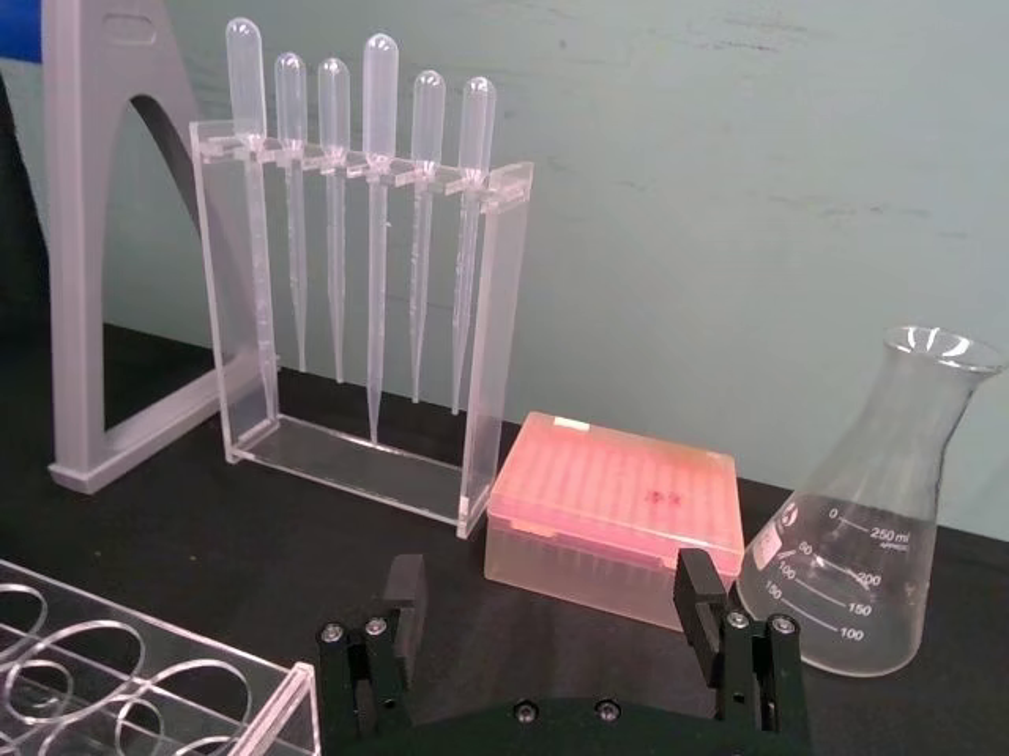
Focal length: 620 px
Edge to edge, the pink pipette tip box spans 117 millimetres.
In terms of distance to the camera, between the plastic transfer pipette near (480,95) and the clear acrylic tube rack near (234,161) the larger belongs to the clear acrylic tube rack.
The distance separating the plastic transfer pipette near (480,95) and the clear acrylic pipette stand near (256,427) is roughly 239 millimetres.
